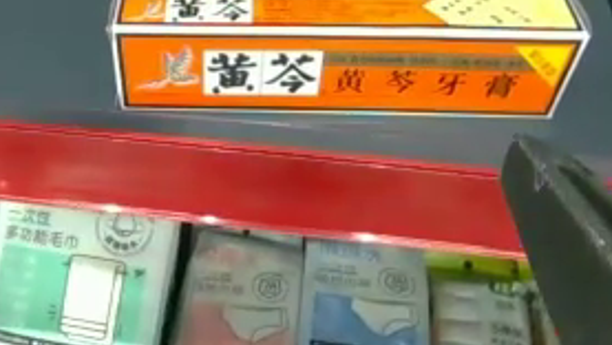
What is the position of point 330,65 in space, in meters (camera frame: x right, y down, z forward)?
(0.008, -0.044, 0.306)

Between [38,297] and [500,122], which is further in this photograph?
[38,297]

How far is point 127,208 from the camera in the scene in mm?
322

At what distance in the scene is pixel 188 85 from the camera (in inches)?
12.07

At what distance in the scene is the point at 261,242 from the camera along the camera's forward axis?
0.743 metres

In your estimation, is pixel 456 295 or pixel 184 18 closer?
pixel 184 18

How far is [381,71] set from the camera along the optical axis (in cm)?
31.0

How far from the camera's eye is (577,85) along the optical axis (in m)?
0.351

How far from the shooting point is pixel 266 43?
0.965 feet

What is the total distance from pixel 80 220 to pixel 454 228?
42.0 cm

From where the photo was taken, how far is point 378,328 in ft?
2.245

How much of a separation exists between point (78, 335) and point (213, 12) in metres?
0.432

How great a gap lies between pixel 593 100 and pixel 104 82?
0.213m

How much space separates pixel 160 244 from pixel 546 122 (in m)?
0.399

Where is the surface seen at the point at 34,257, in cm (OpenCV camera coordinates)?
(-24.9, 7.9, 63.8)

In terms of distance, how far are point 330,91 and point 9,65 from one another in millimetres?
150

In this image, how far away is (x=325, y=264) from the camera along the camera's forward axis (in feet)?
2.372

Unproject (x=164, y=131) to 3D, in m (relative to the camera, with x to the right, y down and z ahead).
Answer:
(-0.061, -0.018, 0.310)

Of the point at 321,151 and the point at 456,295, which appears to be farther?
the point at 456,295

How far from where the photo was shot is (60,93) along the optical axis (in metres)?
0.316

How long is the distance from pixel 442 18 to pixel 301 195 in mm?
90
